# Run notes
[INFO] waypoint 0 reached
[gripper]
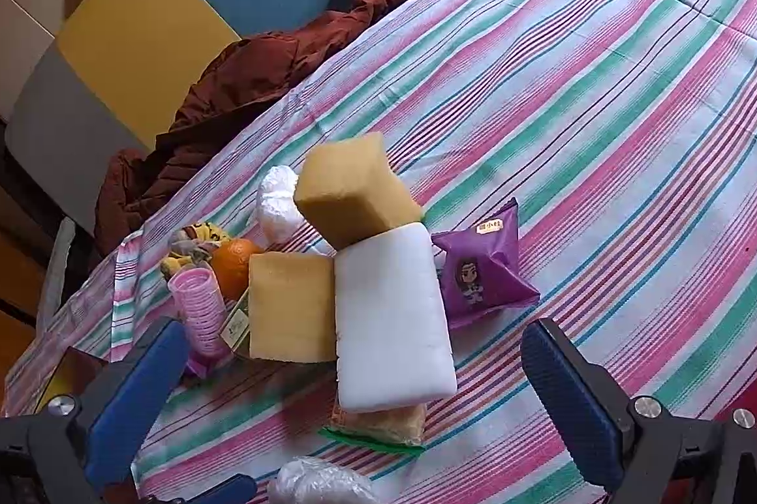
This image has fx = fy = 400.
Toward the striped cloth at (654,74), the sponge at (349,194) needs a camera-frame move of 0.212 m right, 0.086 m up and 0.001 m forward.
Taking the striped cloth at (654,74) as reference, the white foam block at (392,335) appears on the left side in the photo.
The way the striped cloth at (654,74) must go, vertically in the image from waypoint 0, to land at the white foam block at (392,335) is down.
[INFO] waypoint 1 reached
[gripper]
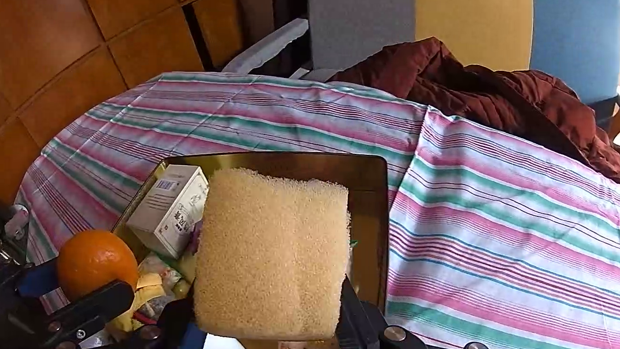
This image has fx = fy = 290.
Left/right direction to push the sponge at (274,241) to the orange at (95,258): left.
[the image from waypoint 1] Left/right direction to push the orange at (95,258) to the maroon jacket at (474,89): right.
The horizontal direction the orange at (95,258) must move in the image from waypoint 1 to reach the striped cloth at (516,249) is right.
